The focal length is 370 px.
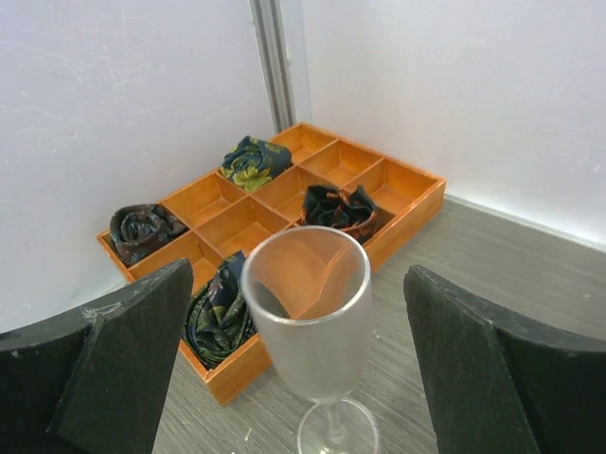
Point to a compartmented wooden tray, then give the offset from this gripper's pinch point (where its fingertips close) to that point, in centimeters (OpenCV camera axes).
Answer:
[407, 208], offset (11.9, -4.0, 26.7)

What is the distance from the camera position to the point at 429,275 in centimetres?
12.8

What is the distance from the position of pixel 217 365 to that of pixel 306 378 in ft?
0.538

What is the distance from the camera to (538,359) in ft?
0.220

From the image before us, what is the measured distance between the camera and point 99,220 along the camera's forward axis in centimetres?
46.3

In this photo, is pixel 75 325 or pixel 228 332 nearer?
pixel 75 325

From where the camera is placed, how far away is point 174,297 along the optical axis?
0.427ft

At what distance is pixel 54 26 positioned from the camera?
0.355 metres

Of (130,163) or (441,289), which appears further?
(130,163)

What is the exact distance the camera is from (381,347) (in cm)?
35.0

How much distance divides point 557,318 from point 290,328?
0.328m

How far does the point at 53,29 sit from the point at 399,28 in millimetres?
363

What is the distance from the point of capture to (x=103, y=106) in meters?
0.416

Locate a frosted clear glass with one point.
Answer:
(309,321)

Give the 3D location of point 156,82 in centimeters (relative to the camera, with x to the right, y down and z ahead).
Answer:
(-18.0, -17.9, 45.1)

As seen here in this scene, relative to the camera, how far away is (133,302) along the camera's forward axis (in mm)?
99

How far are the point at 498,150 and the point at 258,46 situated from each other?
0.361 m

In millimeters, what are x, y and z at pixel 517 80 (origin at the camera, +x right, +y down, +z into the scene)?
(222, -154, 381)
